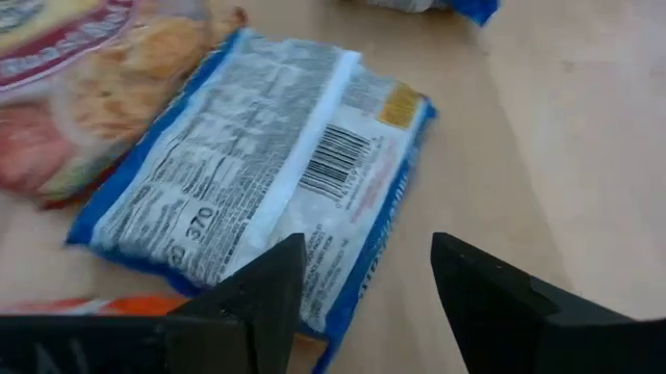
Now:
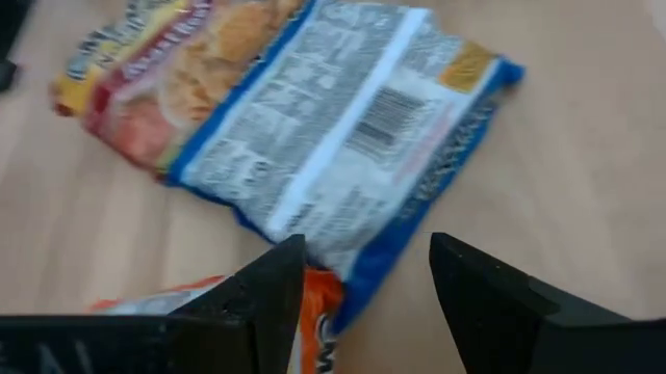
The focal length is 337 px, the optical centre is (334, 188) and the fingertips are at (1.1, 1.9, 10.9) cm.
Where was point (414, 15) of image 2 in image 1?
[349, 56]
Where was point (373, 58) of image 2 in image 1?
[313, 94]
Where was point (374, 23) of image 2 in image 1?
[307, 59]
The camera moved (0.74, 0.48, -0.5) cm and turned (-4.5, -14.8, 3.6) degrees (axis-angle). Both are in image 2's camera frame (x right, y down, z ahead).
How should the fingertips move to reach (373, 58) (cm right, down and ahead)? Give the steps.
In image 1: (313, 94)
Lens distortion: small
Without the rotation = (313, 94) rotated by (4.5, 14.8, -3.6) degrees = (394, 62)
Disparity in x = 394 - 373 = 21 px
Pixels from centre = 394 - 334 = 60 px
Depth = (focal length × move right - pixels from centre × move ahead) / disparity = (337 × 0.74 - 60 × (-0.5)) / 21 = (249.38 - (-30)) / 21 = 279.38 / 21 = 13.3 cm
Right of the camera = (x - centre x) × depth / focal length = (373 - 334) × 13.3 / 337 = 1.5 cm
Down from the camera = (y - centre y) × depth / focal length = (58 - 188) × 13.3 / 337 = -5.1 cm
Offset = (right, down, depth) - fingertips = (1.5, -5.1, 13.3) - (1.1, 1.9, 10.9) = (0.4, -7.0, 2.4) cm
Between the fingers? no
